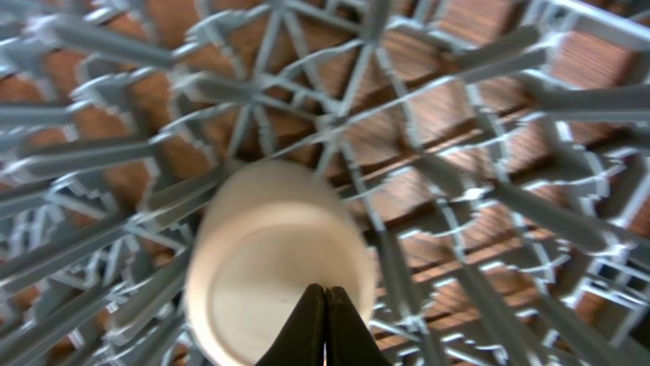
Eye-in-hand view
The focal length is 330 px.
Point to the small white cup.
(274, 253)
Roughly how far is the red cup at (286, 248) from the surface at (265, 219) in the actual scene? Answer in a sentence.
I don't see any red cup in this image.
